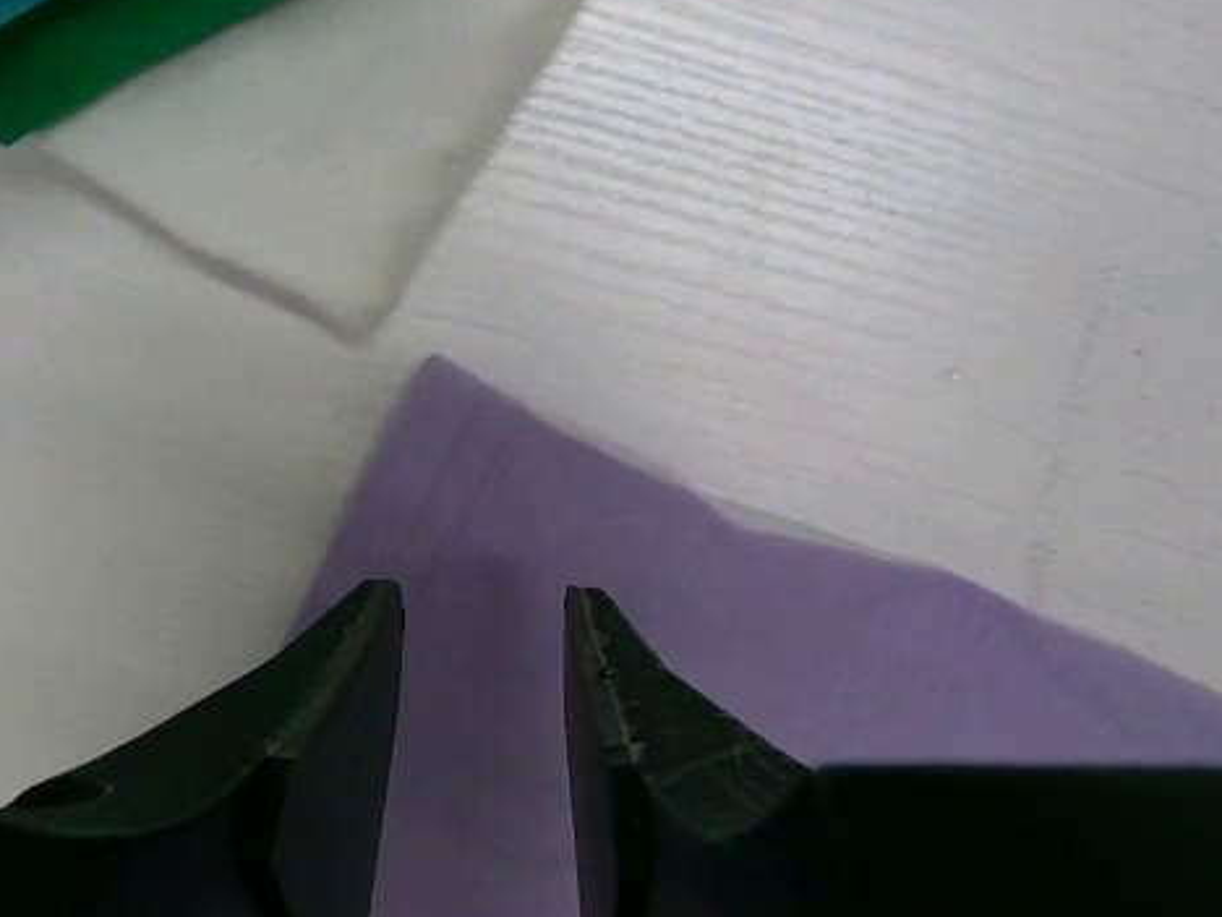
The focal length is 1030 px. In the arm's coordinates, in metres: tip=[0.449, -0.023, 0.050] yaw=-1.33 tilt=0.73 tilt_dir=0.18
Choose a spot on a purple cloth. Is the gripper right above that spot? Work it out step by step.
Purple cloth: at (852, 654)
Spot straight below the gripper: (476, 551)
Error right in the image: about 0.070 m
Error up in the image: about -0.020 m
Image right, in the arm's axes = (cos(yaw), sin(yaw)) = (cos(-1.33), sin(-1.33)) = (0.238, -0.971)
Image up, in the arm's axes = (-sin(yaw), cos(yaw)) = (0.971, 0.238)
Move = error right * image right + error up * image up = 0.070 * (0.238, -0.971) + (-0.020) * (0.971, 0.238) = (-0.003, -0.073) m
New position = tip + move = (0.449, -0.023) + (-0.003, -0.073) = (0.446, -0.096) m
Distance to move = sqrt((-0.003)^2 + (-0.073)^2) = 0.073 m
Lined up (within 0.02 m)? 0.073 >= 0.02, so no
